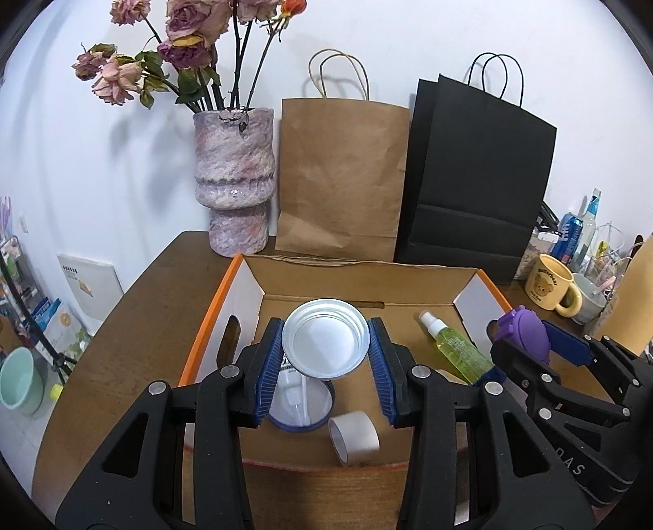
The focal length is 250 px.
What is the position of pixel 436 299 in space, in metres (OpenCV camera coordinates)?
(0.160, 0.058, 0.333)

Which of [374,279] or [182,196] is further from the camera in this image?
[182,196]

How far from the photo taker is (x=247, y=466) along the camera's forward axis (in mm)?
108

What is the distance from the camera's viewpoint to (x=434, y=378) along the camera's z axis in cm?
6.7

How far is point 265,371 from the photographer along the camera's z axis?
0.250 ft

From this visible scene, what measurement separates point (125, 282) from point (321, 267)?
691 mm

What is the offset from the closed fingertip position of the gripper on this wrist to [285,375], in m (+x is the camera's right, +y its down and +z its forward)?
(-0.033, 0.063, 0.064)

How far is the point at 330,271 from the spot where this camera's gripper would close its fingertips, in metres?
0.176

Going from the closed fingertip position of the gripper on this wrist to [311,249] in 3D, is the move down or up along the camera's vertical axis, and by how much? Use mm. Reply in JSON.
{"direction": "up", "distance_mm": 50}

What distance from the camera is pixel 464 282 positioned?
0.319m

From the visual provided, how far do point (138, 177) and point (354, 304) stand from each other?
20.90 inches

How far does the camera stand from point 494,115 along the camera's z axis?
0.263 m

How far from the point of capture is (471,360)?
219mm

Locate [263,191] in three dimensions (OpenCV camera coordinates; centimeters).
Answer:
(-9.1, -10.0, 35.5)

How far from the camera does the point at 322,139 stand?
35.3cm

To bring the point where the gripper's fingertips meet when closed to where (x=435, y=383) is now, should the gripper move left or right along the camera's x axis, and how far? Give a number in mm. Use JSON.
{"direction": "right", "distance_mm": 34}

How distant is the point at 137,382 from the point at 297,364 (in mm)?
223

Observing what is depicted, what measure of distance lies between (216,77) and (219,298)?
268 mm

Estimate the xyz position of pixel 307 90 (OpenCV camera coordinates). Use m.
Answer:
(-0.030, -0.283, 0.353)

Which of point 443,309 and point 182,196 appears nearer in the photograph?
point 443,309

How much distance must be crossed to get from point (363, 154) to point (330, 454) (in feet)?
1.235

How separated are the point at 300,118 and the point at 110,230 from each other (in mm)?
591

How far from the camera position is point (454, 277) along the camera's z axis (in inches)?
12.36

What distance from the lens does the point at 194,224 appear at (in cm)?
48.8

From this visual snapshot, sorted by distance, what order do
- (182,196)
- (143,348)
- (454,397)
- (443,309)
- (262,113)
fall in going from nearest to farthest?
(454,397) < (143,348) < (262,113) < (443,309) < (182,196)

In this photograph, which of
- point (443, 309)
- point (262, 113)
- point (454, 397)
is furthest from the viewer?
point (443, 309)

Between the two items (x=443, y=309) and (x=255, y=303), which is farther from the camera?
(x=443, y=309)
